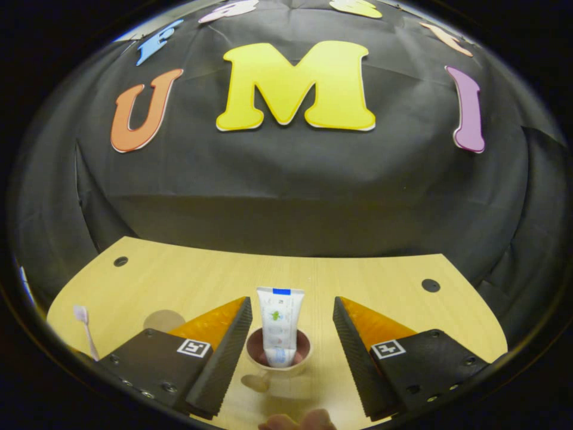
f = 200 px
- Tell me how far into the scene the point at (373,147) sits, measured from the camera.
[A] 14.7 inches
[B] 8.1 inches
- [A]
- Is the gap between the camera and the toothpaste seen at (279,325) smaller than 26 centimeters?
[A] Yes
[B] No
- [A]
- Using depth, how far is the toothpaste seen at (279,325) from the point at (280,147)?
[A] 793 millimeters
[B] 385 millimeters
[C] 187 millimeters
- [B]
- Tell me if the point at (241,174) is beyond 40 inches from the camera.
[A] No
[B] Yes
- [A]
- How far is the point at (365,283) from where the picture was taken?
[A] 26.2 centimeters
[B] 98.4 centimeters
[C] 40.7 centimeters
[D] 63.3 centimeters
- [C]
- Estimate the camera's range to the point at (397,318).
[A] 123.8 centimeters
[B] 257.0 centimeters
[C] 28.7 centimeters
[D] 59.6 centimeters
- [C]
